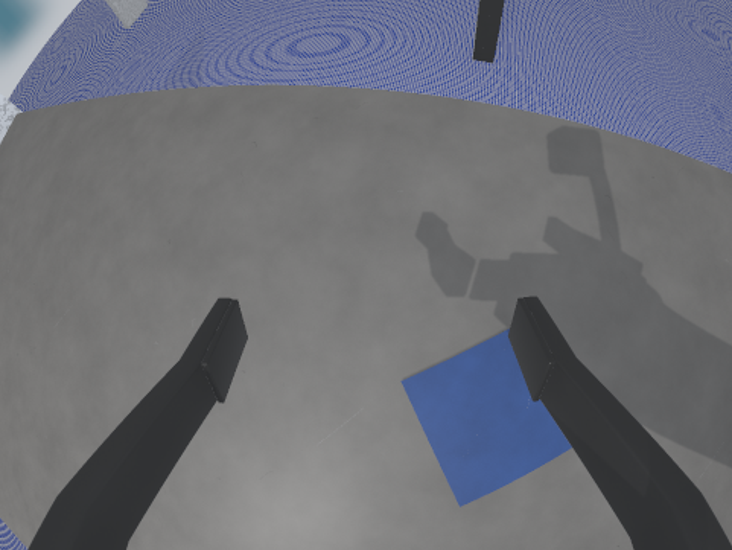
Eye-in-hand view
- checking depth order, the tile near (x=483, y=419) or the spot at (x=429, y=0) nearer the camera?
A: the tile near (x=483, y=419)
B: the spot at (x=429, y=0)
- A: the tile near (x=483, y=419)
- How far off is the spot at (x=67, y=462) from whoever took this picture?
A: 15.5 centimetres
B: 28.5 centimetres
- B: 28.5 centimetres
- From the camera's point of view, which is nearer: the spot at (x=685, y=273) or the spot at (x=20, y=438)?
A: the spot at (x=20, y=438)
B: the spot at (x=685, y=273)
- B: the spot at (x=685, y=273)
- If you stretched a string from the tile near (x=483, y=419) straight to the spot at (x=685, y=273), how long would it be?
A: 13.6 centimetres
B: 23.5 centimetres
- B: 23.5 centimetres
- how far the spot at (x=67, y=462) from the spot at (x=498, y=75)
A: 299.8 centimetres
B: 482.8 centimetres
C: 186.2 centimetres
- C: 186.2 centimetres
- Depth estimate for the spot at (x=498, y=75), please.
A: 254.8 centimetres
B: 144.3 centimetres
- B: 144.3 centimetres
- How far from the camera would you say the spot at (x=464, y=367) is?
A: 57.2 centimetres
B: 124.6 centimetres
C: 26.2 centimetres
- C: 26.2 centimetres
- The spot at (x=20, y=438) from the spot at (x=658, y=98), distance?
A: 244.5 centimetres
B: 139.6 centimetres
- A: 244.5 centimetres
